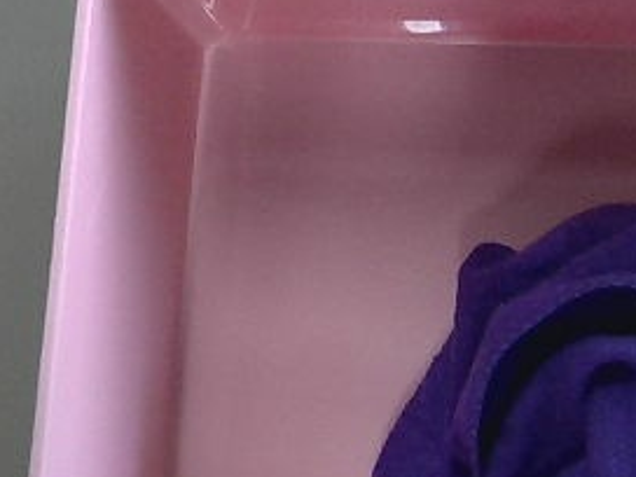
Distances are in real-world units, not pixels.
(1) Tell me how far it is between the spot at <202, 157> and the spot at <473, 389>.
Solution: 122 mm
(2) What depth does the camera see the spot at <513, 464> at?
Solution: 314 mm
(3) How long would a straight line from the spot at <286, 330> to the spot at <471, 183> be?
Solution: 77 mm
